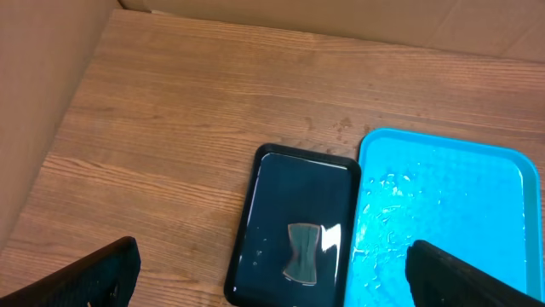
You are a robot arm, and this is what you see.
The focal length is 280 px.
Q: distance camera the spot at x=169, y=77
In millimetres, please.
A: The spot at x=169, y=77 sits 596mm from the camera.
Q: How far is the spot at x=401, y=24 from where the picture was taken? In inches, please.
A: The camera is separated from the spot at x=401, y=24 by 21.1in.
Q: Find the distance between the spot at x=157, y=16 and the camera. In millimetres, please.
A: The distance from the camera to the spot at x=157, y=16 is 647mm.
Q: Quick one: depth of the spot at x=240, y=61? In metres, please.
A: In camera coordinates, the spot at x=240, y=61 has a depth of 0.596m.
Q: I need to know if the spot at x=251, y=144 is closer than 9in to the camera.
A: No
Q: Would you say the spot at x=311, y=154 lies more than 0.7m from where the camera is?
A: No
